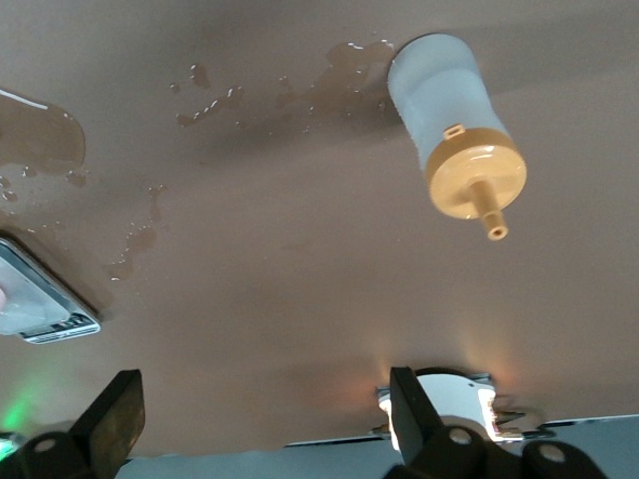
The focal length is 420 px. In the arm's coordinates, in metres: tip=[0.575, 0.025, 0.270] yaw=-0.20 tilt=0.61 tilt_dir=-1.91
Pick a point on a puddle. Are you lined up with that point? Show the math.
Puddle: pixel (37, 135)
Spot straight below the gripper: (309, 83)
Offset right in the picture ≈ -0.276 m
Offset up in the picture ≈ -0.058 m
Picture right, in the arm's axes = (cos(yaw), sin(yaw)) = (cos(-0.20), sin(-0.20)) = (0.980, -0.199)
Picture up, in the arm's axes = (-sin(yaw), cos(yaw)) = (0.199, 0.980)
Move = offset right * picture right + offset up * picture up = -0.276 * (0.980, -0.199) + (-0.058) * (0.199, 0.980) = (-0.282, -0.002) m
Goal = tip + move = (0.575, 0.025) + (-0.282, -0.002) = (0.293, 0.023) m
Length of the move = sqrt((-0.282)^2 + (-0.002)^2) = 0.282 m
Lined up (within 0.02 m)? 0.282 >= 0.02, so no
